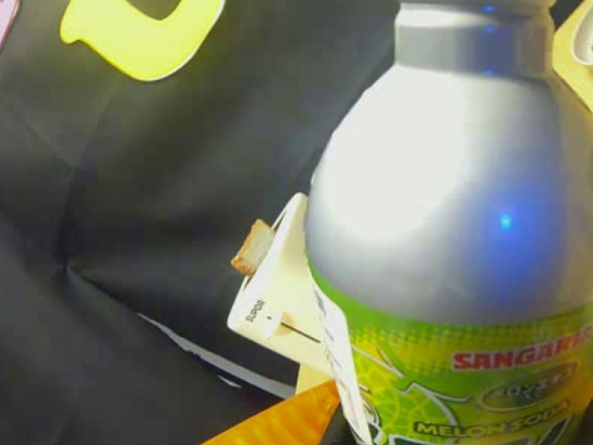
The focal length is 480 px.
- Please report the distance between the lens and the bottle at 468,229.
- about 0.07 m
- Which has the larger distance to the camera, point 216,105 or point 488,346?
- point 216,105
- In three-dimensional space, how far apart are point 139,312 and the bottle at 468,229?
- about 1.00 m
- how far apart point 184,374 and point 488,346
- about 0.90 m
